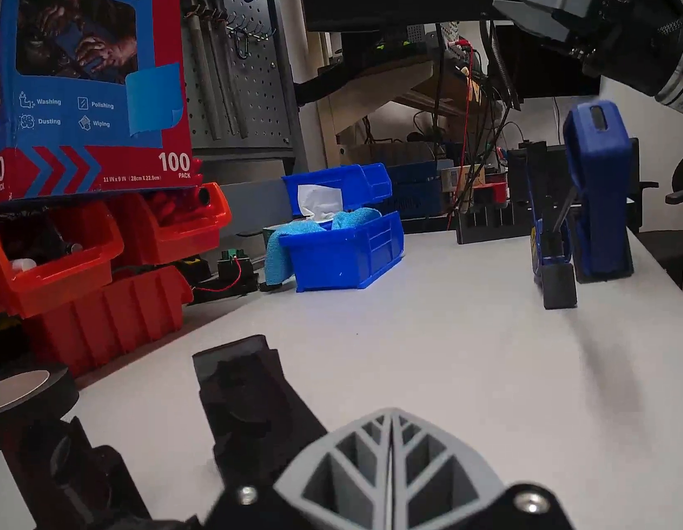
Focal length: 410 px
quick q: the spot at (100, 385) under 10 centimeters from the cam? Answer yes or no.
No
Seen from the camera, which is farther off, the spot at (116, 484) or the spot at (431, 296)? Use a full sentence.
Measured from the camera, the farther of the spot at (116, 484) and the spot at (431, 296) is the spot at (431, 296).
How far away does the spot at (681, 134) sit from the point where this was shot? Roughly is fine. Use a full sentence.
The spot at (681, 134) appears at a camera distance of 185 centimeters.
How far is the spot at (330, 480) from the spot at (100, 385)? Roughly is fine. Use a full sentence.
The 3D distance between the spot at (330, 480) and the spot at (100, 385) comes to 33 centimeters.
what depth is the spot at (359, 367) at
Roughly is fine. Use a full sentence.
The scene depth at the spot at (359, 367) is 28 centimeters.
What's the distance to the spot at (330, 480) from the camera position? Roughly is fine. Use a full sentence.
The depth of the spot at (330, 480) is 9 centimeters.
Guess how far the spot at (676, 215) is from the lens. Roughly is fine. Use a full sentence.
Along the camera's viewing axis, the spot at (676, 215) is 193 centimeters out.
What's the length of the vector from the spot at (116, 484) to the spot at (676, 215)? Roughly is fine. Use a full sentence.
The direct distance between the spot at (116, 484) and the spot at (676, 215) works out to 267 centimeters.
